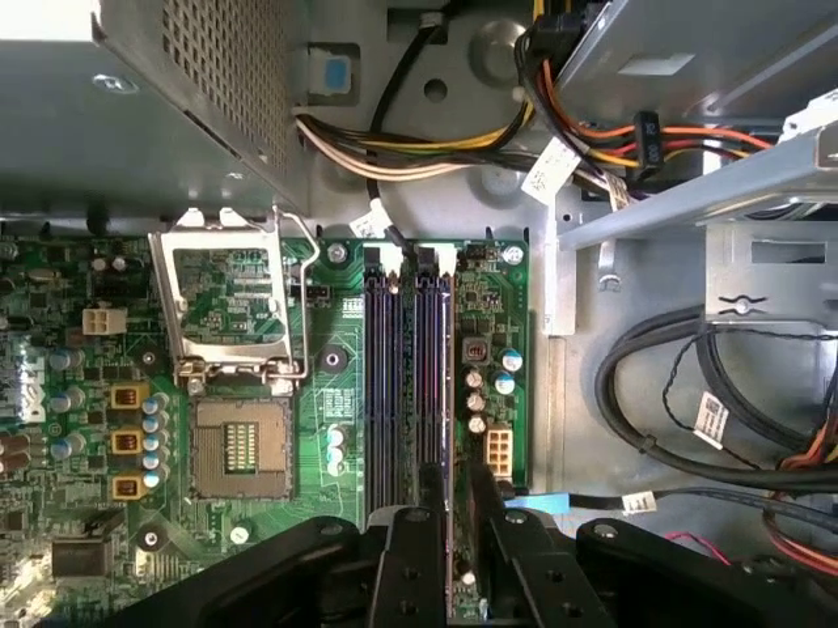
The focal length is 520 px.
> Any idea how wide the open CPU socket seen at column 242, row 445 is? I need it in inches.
1.6 inches
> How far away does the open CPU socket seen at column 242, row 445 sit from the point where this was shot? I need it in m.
0.211 meters
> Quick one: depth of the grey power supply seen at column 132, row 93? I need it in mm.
85 millimeters
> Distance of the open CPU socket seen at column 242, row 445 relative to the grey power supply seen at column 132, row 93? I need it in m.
0.157 meters
